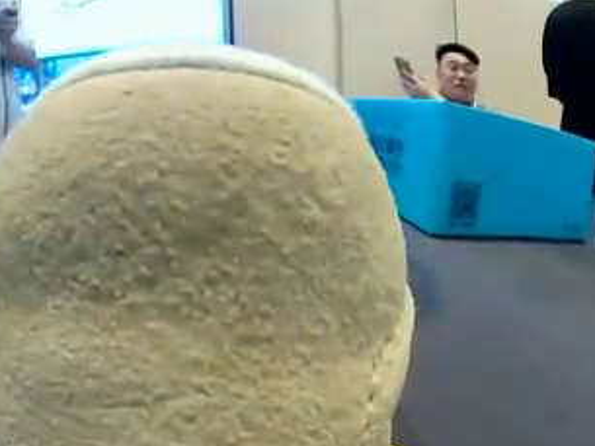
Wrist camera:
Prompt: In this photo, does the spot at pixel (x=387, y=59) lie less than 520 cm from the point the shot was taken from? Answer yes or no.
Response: Yes.

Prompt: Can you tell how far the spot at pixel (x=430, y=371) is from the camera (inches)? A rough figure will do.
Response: 8 in.

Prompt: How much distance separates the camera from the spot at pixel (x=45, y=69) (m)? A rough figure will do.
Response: 1.68 m.

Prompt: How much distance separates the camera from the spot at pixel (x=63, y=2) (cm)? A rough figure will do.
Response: 145 cm.

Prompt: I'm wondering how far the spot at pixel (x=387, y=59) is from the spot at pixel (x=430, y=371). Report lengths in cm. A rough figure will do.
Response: 234 cm.

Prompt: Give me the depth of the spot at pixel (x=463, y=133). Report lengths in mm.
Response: 401 mm.

